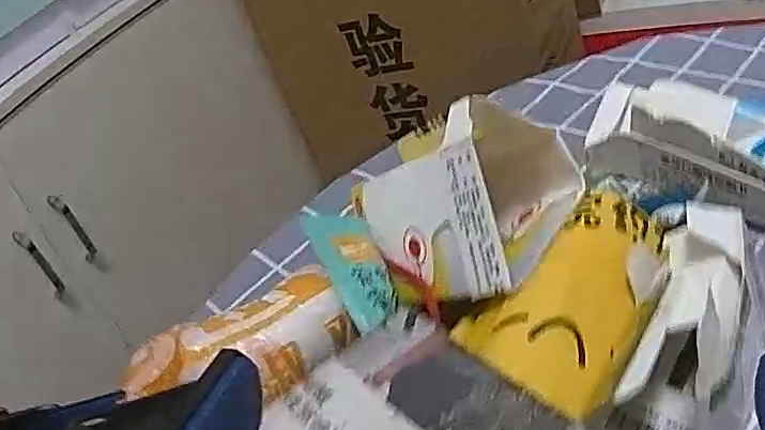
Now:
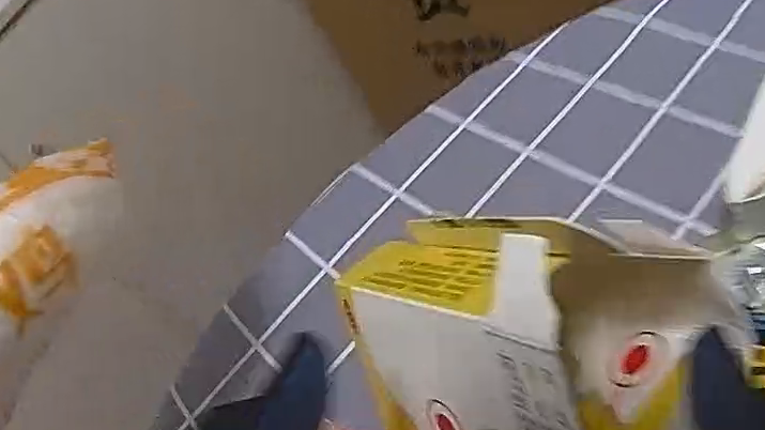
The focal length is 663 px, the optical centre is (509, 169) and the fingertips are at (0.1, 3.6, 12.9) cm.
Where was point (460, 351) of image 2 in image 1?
[425, 172]
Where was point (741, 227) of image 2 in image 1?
[595, 166]
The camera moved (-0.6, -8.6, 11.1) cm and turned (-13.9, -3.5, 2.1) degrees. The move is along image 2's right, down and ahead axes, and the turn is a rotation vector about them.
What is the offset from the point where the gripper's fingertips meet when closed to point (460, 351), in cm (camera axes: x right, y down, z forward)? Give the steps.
Same point in image 1: (425, 172)
Lens distortion: small
Corrected for the turn = (425, 172) rotated by (13.9, 3.5, -2.1) degrees = (461, 11)
Shift in y = 11 - 351 = -340 px
Pixels from centre = 11 - 169 = -158 px
Depth = (focal length * move down - pixels from centre * move ahead) / shift = (663 * (-8.6) - (-158) * 11.1) / (-340) = (-5701.8 - (-1753.8)) / (-340) = -3948 / (-340) = 11.6 cm
Right of the camera = (x - centre x) * depth / focal length = (460 - 509) * 11.6 / 663 = -0.9 cm
Down from the camera = (y - centre y) * depth / focal length = (351 - 169) * 11.6 / 663 = 3.2 cm
From the fingertips = (right, down, depth) - fingertips = (-0.9, 3.2, 11.6) - (0.1, 3.6, 12.9) = (-1.0, -0.4, -1.3) cm
Is that point where the fingertips would close? yes
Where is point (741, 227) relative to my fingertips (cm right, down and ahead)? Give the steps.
Same point in image 1: (595, 166)
Lens distortion: small
Corrected for the turn = (595, 166) rotated by (13.9, 3.5, -2.1) degrees = (637, -3)
Shift in y = -3 - 227 = -230 px
Pixels from centre = -3 - 169 = -172 px
Depth = (focal length * move down - pixels from centre * move ahead) / shift = (663 * (-8.6) - (-172) * 11.1) / (-230) = (-5701.8 - (-1909.2)) / (-230) = -3792.6 / (-230) = 16.5 cm
Right of the camera ~ 6.1 cm
Down from the camera ~ 1.5 cm
From the fingertips = (right, down, depth) - fingertips = (6.1, 1.5, 16.5) - (0.1, 3.6, 12.9) = (6.0, -2.1, 3.6) cm
Is that point where the fingertips would close? no
